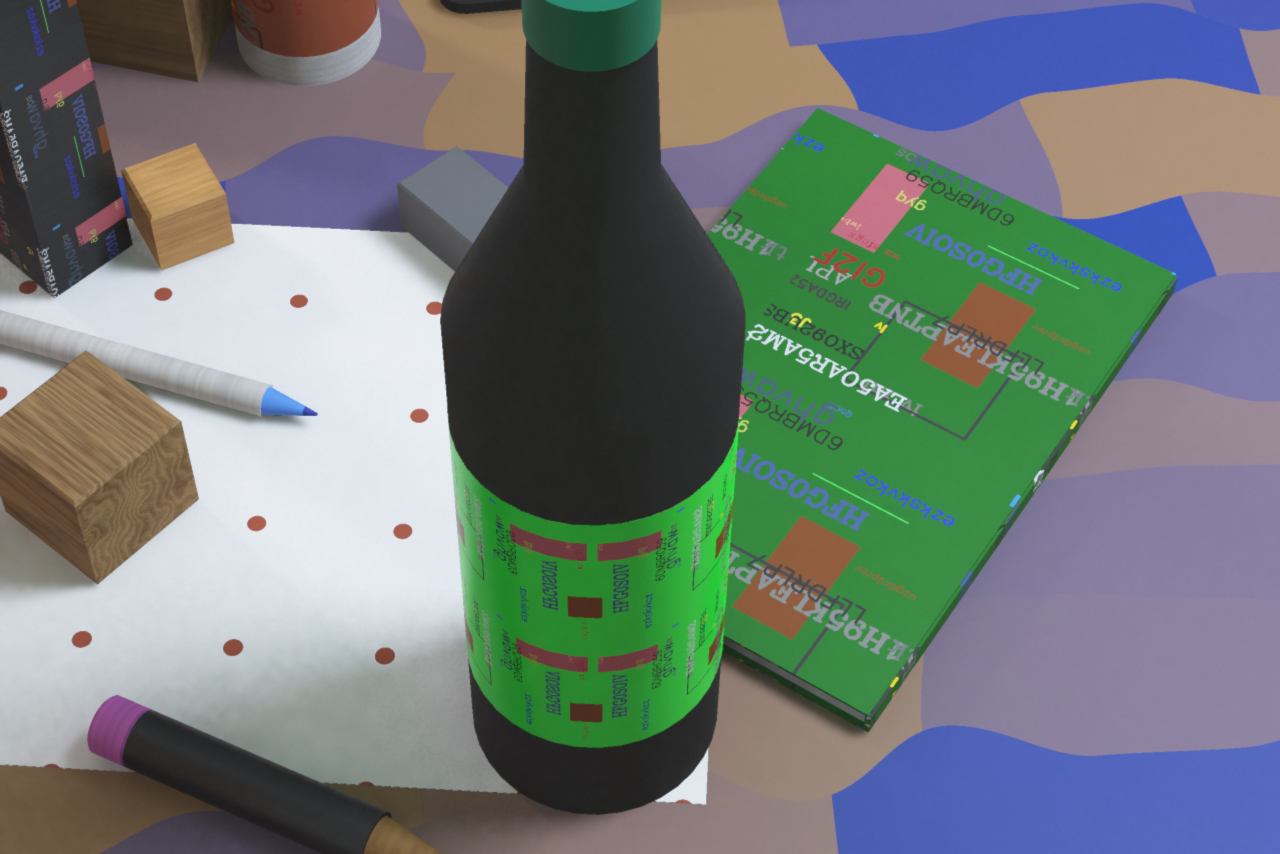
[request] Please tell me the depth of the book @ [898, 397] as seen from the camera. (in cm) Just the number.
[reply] 81
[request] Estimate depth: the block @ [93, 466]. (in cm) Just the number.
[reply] 74
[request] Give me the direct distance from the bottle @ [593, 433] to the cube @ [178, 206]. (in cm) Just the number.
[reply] 31
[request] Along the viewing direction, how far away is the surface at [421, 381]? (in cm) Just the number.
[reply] 82
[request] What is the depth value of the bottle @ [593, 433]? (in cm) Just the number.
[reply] 57
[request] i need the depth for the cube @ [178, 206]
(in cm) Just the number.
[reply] 83
